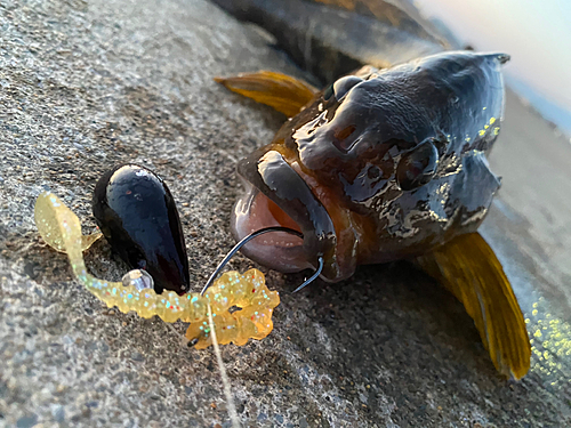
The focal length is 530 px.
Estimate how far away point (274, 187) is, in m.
0.133
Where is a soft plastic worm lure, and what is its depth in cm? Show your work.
Pixel: (167, 301)
Endpoints: (39, 231), (270, 331)
Span in the image = sqrt((270 - 39)^2 + (331 - 231)^2) = 252 px
Real span: about 5.5 cm
Depth = focal length * real span / span in the image = 530 * 5.5 / 252 = 11.6 cm
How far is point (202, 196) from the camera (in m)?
0.164
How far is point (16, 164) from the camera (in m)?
0.134
